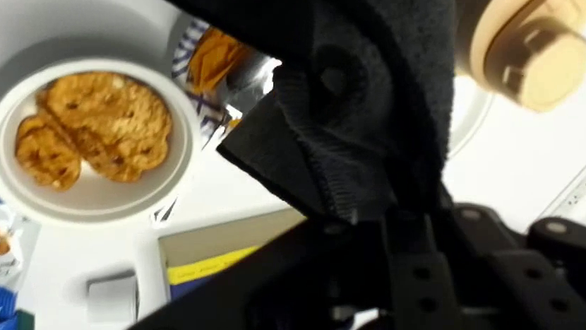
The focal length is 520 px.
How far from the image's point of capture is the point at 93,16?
1.300 feet

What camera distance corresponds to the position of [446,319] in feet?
0.28

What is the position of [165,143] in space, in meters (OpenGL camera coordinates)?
(-0.109, 0.019, -0.448)

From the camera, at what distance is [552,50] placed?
0.795 feet

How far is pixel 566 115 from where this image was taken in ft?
2.24

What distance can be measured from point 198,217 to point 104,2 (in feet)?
0.81

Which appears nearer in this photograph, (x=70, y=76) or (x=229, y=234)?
(x=70, y=76)

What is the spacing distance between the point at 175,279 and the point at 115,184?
0.13 m

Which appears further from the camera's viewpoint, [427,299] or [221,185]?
[221,185]

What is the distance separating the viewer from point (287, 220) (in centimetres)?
57.9

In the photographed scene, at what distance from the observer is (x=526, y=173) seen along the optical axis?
28.75 inches

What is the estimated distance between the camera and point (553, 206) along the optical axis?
0.81 m

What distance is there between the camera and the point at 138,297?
0.58 metres

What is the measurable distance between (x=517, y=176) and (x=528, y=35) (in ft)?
1.73

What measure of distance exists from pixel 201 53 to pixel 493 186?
48.2 centimetres

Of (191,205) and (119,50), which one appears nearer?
(119,50)

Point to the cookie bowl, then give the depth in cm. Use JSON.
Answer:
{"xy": [99, 200], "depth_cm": 44.9}

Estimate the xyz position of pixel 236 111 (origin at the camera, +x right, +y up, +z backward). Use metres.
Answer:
(-0.049, 0.047, -0.451)
